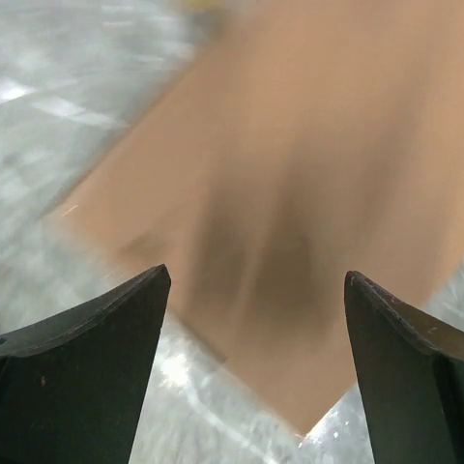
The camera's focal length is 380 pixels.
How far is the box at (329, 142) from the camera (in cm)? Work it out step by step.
Real size ≈ 17.7 cm
Opposite edges: (218, 40), (460, 261)
Apparent size = √((460 - 218)² + (261 - 40)²) = 328 px
Distance from the camera = focal length · real size / apparent size = 380 · 17.7 / 328 = 20.5 cm
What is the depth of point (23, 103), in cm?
26.4
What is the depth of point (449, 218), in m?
0.204
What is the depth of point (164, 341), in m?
0.265
